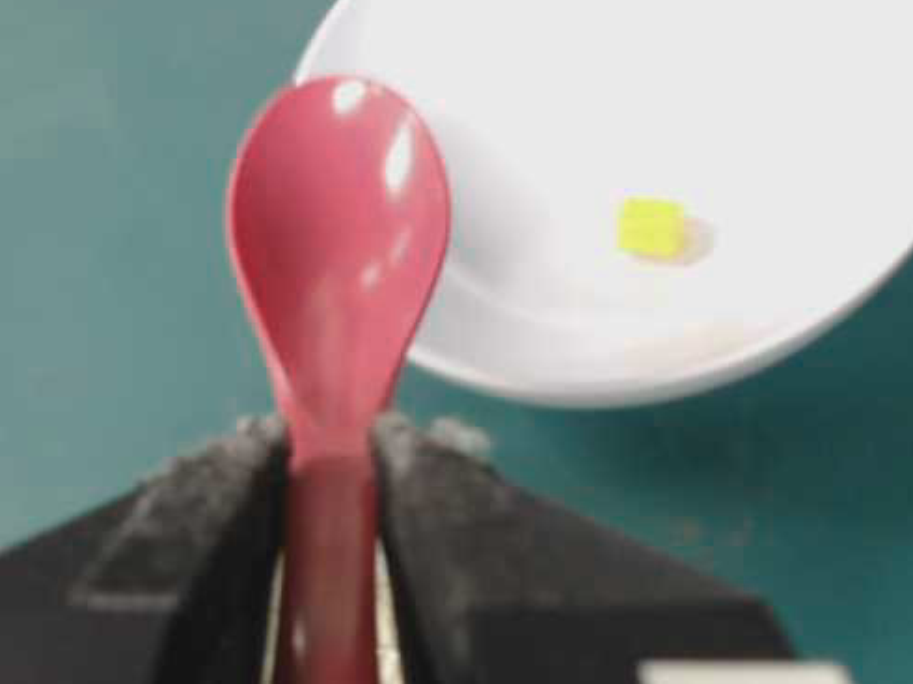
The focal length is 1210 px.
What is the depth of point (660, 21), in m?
0.320
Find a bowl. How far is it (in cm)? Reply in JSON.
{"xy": [543, 349], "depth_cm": 29.4}
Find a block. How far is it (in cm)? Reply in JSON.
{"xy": [653, 228], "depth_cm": 29.8}
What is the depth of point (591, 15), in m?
0.324
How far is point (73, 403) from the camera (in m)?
0.355
